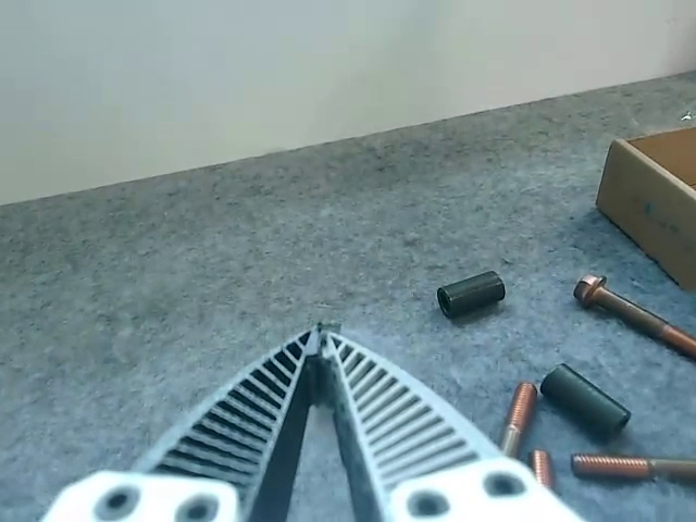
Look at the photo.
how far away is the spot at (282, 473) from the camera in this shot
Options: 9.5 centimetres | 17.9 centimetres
9.5 centimetres

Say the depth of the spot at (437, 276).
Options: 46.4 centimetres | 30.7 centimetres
30.7 centimetres

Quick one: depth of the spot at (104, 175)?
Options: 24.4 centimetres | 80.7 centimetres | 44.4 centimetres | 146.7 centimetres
44.4 centimetres

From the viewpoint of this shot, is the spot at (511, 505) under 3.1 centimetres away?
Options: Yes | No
No

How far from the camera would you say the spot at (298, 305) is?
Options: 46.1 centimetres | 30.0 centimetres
30.0 centimetres

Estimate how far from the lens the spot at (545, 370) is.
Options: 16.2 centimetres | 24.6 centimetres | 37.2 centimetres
24.6 centimetres

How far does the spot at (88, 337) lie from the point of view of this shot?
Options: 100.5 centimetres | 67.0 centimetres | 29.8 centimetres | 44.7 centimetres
29.8 centimetres

